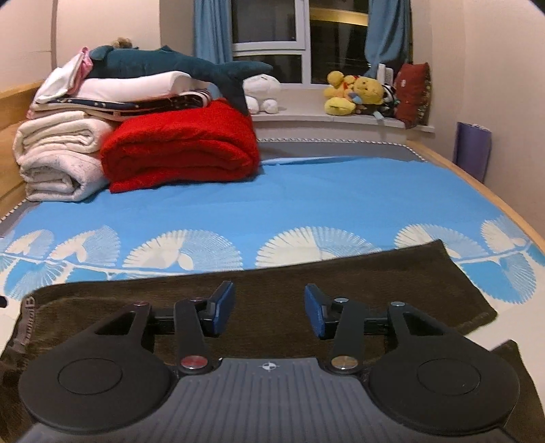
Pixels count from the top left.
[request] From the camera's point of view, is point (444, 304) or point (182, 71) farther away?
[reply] Point (182, 71)
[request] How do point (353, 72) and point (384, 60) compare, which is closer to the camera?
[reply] Point (384, 60)
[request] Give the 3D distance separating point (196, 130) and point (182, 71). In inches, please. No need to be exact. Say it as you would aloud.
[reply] Thirteen inches
